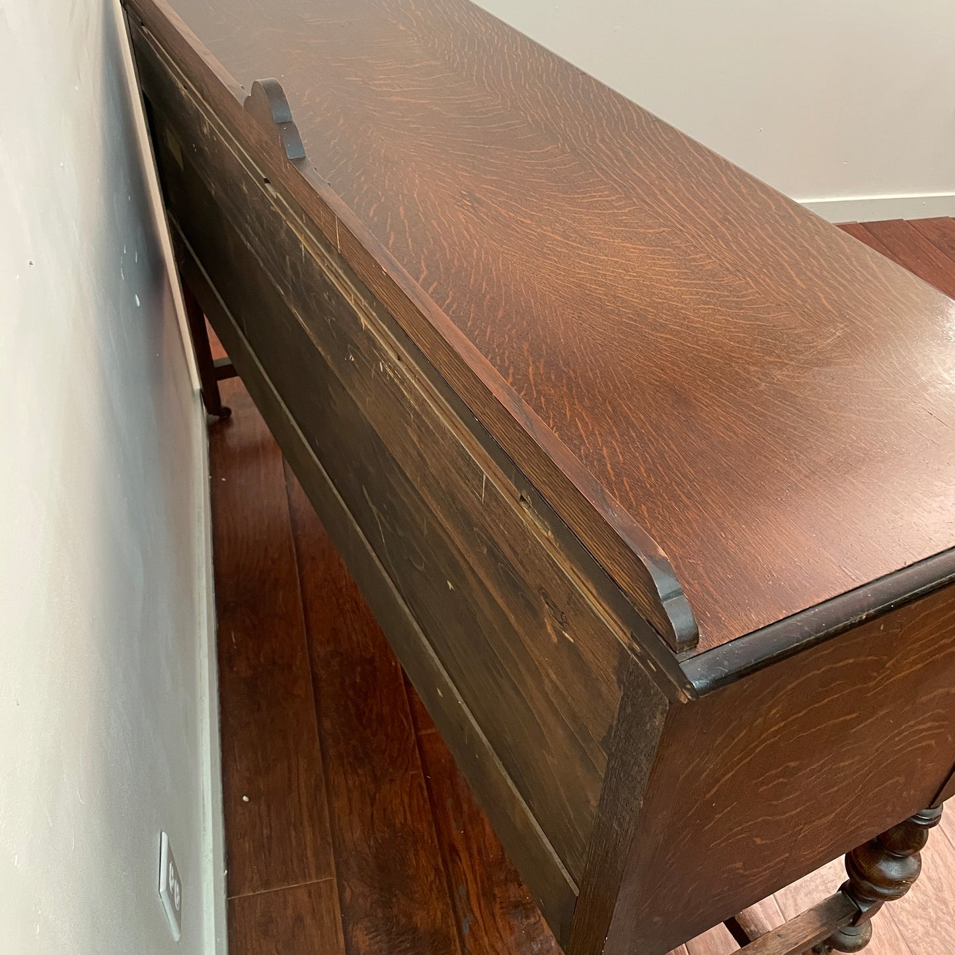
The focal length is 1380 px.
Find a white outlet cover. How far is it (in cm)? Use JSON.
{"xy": [170, 886], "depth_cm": 126.5}
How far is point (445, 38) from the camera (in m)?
1.63
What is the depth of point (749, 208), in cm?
132.3
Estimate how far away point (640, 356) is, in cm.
113.8
